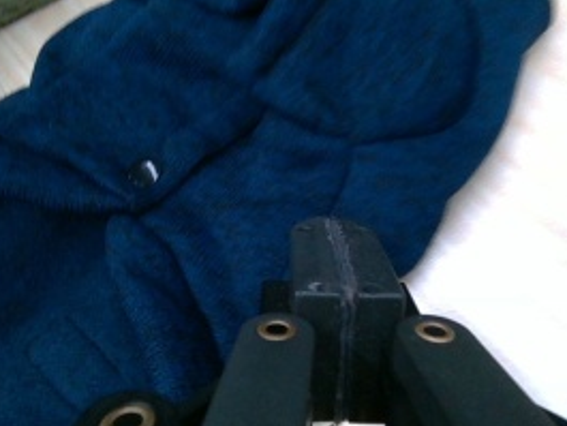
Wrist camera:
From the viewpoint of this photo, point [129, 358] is 15.3 centimeters away.
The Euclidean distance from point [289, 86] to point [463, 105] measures 6.8 centimeters.
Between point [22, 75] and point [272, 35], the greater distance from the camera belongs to point [22, 75].
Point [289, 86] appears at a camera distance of 18.5 centimeters.
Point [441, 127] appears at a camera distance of 17.8 centimeters.
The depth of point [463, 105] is 18.2 centimeters.
